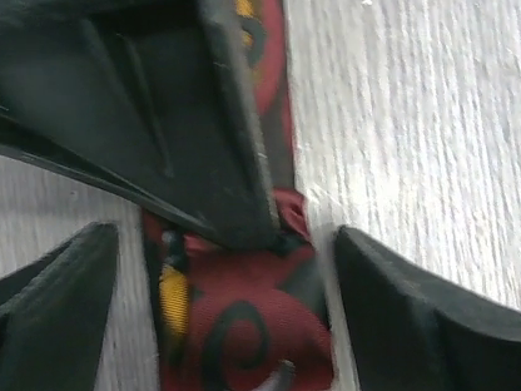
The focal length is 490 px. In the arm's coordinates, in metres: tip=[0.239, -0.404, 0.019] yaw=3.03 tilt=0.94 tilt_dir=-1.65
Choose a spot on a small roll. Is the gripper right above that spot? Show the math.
Small roll: at (237, 313)
Spot straight below the gripper: (226, 238)
Gap right in the image ≈ 0.004 m
Gap up in the image ≈ -0.018 m
Image right, in the arm's axes = (cos(yaw), sin(yaw)) = (cos(3.03), sin(3.03)) = (-0.994, 0.111)
Image up, in the arm's axes = (-sin(yaw), cos(yaw)) = (-0.111, -0.994)
Move = gap right × image right + gap up × image up = 0.004 × (-0.994, 0.111) + (-0.018) × (-0.111, -0.994) = (-0.002, 0.018) m
New position = tip + move = (0.239, -0.404) + (-0.002, 0.018) = (0.237, -0.386) m
Distance to move = √((-0.002)² + 0.018²) = 0.018 m
Lined up (within 0.02 m)? 0.018 < 0.02, so yes
